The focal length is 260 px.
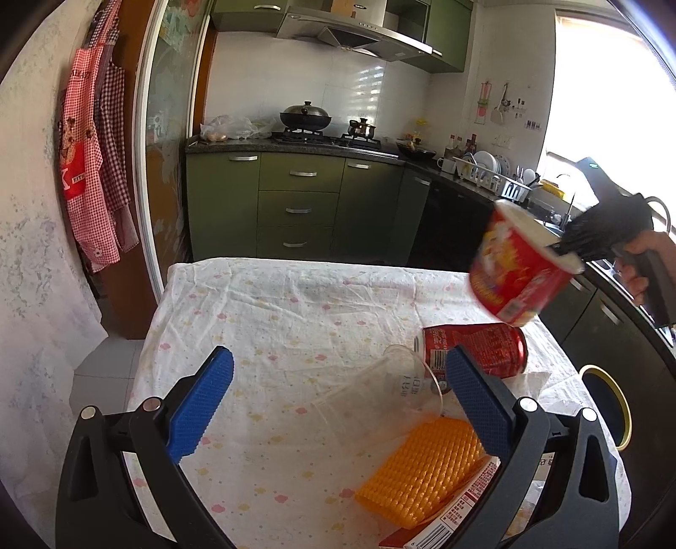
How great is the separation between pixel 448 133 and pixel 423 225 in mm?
887

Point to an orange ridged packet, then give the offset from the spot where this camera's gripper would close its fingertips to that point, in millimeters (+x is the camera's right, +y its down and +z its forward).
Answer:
(422, 469), offset (63, 102, 12)

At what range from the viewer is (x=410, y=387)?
0.657ft

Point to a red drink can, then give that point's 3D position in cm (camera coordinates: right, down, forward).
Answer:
(477, 349), at (13.3, 6.6, 21.1)

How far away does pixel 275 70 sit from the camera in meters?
1.297

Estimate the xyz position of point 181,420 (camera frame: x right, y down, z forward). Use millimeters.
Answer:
(-48, 44, 62)

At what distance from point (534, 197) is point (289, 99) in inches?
65.96

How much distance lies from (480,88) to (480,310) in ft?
6.126

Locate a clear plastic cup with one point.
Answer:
[380,393]

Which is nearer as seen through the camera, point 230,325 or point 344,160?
point 230,325

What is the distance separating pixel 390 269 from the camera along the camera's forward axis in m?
0.391

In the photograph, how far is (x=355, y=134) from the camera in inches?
59.36

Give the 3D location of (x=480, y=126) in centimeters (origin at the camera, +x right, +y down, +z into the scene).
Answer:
(101.3, -106.7, 137.5)

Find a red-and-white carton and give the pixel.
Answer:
[456, 520]

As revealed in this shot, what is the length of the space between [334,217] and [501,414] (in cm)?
151.9

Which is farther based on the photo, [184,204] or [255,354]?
[184,204]

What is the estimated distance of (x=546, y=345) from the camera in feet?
1.053

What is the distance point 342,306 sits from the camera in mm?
329

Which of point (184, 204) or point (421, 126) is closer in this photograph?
point (184, 204)

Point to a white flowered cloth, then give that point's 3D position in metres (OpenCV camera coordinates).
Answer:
(274, 330), at (-0.067, 0.057, 0.281)

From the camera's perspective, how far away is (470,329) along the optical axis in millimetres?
238

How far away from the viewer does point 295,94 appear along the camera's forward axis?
4.721ft
